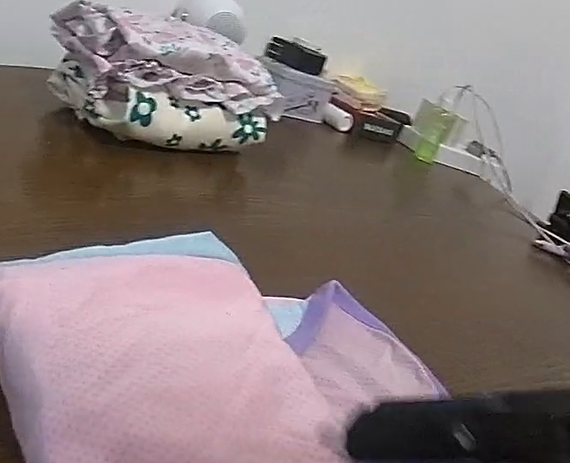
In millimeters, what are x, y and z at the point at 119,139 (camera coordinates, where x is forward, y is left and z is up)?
(505, 130, 77)

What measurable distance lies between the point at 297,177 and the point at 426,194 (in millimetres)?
238

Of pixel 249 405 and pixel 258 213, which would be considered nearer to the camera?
pixel 249 405

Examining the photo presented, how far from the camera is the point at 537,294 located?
607 millimetres

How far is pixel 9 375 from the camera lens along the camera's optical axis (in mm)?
187

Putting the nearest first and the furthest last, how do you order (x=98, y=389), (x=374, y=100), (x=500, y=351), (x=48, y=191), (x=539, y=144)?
(x=98, y=389) → (x=48, y=191) → (x=500, y=351) → (x=374, y=100) → (x=539, y=144)

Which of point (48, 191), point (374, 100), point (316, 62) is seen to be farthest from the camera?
point (374, 100)

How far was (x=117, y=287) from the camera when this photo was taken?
0.222 m

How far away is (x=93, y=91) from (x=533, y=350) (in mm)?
389

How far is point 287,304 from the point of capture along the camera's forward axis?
1.111 feet

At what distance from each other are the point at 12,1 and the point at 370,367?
0.535 metres

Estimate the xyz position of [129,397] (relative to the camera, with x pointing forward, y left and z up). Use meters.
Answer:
(0.181, 0.046, -0.049)

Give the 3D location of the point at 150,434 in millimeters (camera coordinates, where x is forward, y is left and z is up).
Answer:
(172, 38, -57)

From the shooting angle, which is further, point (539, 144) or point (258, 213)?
point (539, 144)

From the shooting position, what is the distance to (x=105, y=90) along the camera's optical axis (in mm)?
474

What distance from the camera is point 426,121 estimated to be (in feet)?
3.251

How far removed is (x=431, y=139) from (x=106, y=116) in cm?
61.8

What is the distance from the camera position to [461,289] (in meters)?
0.509

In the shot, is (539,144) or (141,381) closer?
(141,381)

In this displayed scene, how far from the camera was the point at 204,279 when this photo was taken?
245 mm

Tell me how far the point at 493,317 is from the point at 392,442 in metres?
0.334

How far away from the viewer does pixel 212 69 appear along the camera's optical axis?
1.710 ft

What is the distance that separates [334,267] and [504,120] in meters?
1.003
